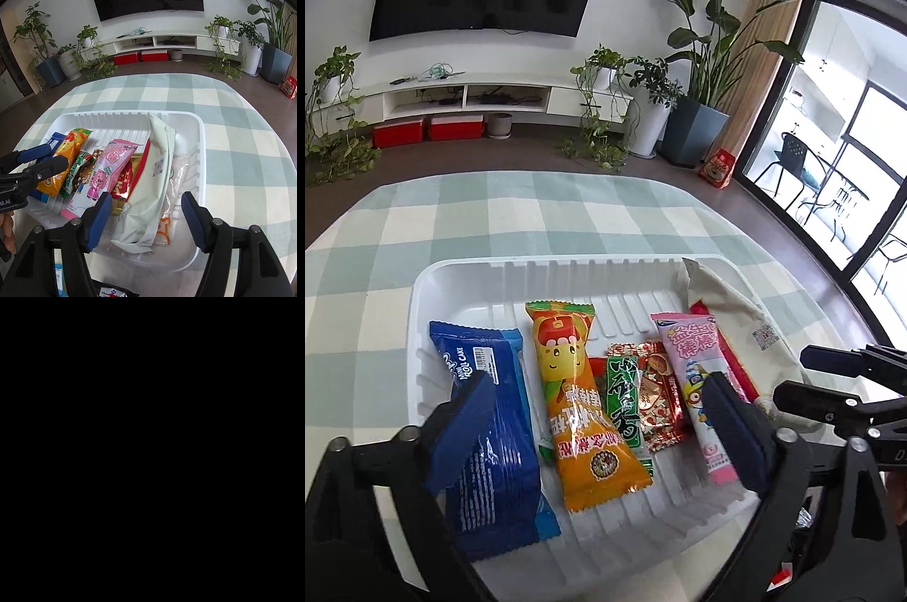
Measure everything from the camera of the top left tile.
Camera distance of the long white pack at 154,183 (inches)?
Somewhere near 4.9in.
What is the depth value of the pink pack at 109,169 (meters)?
That's 0.141m.
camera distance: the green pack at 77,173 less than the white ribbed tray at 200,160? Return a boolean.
False
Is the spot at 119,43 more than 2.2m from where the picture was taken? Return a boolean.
False
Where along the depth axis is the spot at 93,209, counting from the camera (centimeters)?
About 8.2cm.
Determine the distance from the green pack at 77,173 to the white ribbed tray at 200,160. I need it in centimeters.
Straight line: 15.8cm.
